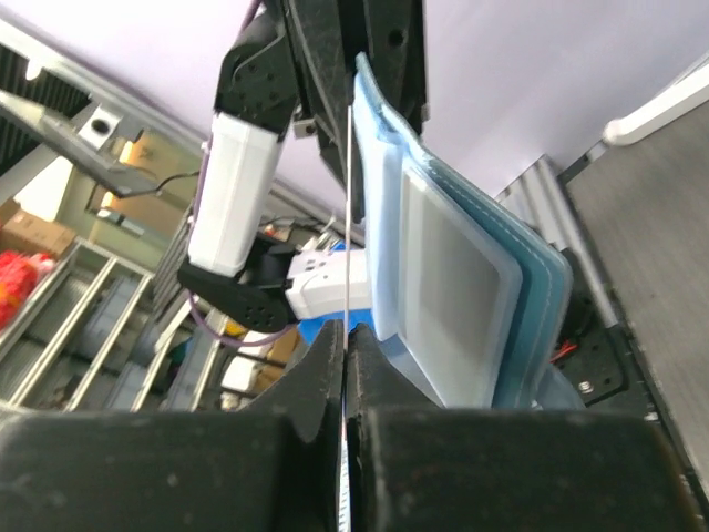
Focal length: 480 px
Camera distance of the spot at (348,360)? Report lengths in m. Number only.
0.108
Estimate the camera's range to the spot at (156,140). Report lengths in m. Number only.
0.768
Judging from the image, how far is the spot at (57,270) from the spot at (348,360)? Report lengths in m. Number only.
4.319
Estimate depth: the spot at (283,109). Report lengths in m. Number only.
0.354
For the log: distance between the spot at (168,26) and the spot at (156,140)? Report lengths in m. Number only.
0.187
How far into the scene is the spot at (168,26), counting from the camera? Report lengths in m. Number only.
0.642
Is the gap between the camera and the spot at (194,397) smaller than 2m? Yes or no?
no
